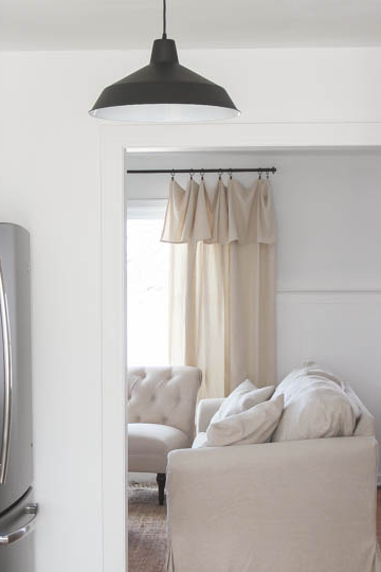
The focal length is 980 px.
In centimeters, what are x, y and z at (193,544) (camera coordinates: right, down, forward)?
(1, 129, 483)

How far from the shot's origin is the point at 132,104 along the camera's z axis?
269 centimetres

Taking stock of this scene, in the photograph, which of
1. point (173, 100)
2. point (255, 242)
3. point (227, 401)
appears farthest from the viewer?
point (255, 242)

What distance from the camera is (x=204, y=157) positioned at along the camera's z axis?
24.8ft

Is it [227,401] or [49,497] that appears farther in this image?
[227,401]

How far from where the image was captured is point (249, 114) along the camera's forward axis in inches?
156

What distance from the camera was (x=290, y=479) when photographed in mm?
4805

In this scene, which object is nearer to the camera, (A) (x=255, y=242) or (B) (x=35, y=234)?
(B) (x=35, y=234)

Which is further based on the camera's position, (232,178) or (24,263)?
(232,178)

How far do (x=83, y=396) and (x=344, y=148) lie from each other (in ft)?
4.91

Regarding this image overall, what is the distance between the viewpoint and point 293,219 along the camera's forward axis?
7.46 metres

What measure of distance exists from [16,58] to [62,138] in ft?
1.23

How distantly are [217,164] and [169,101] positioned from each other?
4.92 m

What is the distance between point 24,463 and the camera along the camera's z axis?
12.2 ft

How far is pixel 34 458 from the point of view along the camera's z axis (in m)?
4.03

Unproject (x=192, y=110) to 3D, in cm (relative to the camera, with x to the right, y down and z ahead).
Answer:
(0, -53, 299)

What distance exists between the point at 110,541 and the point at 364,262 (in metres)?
4.00

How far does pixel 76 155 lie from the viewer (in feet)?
13.2

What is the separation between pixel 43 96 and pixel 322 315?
3.84 metres

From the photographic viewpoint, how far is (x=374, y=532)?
481 cm

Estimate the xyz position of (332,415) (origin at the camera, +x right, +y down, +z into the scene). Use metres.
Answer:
(0.72, 0.66, 4.93)

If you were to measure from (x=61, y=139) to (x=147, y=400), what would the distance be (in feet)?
10.6

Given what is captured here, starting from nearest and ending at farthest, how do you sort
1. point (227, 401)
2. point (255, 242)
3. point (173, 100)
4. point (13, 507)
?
point (173, 100)
point (13, 507)
point (227, 401)
point (255, 242)
